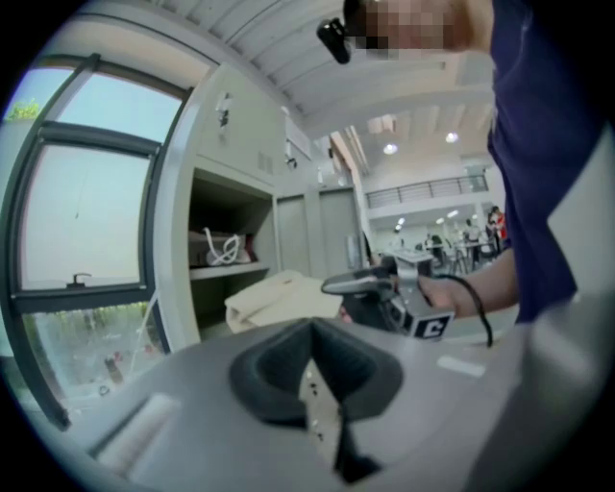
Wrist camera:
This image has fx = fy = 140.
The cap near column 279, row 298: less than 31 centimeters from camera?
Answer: yes
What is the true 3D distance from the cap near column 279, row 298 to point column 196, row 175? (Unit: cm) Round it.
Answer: 31 centimeters
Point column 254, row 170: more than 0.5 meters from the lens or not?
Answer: no
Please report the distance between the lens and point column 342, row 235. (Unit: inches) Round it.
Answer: 16 inches
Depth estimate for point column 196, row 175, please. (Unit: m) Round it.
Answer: 0.25 meters
